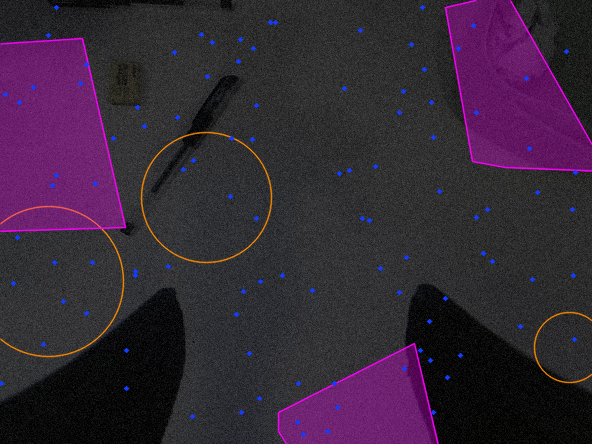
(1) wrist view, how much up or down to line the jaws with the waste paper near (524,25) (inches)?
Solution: 2.1 in up
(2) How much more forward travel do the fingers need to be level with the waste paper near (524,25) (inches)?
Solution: 10.2 in
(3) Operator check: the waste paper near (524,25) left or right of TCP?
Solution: right
